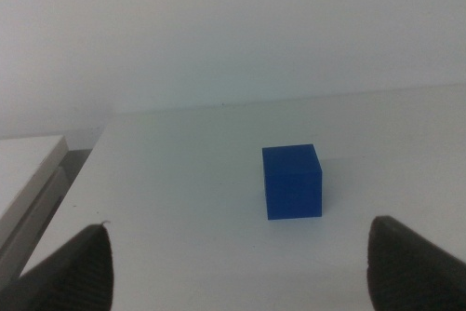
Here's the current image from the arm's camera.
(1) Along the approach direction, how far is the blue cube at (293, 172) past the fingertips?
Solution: about 0.233 metres
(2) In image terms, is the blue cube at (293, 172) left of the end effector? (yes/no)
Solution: no
